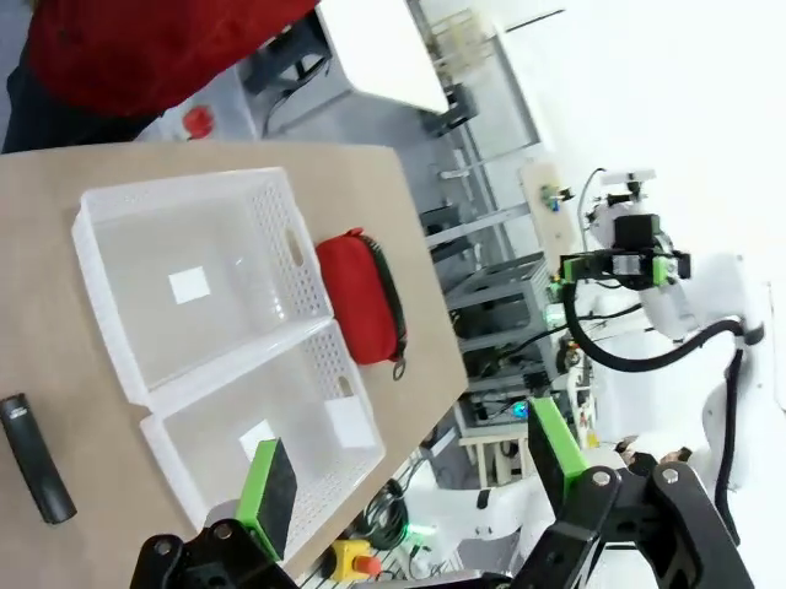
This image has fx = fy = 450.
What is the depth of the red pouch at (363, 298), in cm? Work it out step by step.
Actual size ≈ 20.4 cm
Endpoints: (343, 235), (384, 360)
Apparent size = √((384 − 343)² + (360 − 235)²) = 132 px
Depth = focal length × actual size / apparent size = 450 × 20.4 / 132 = 69.5 cm
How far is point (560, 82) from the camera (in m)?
3.374
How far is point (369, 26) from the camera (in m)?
1.046
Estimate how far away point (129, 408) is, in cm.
39.3
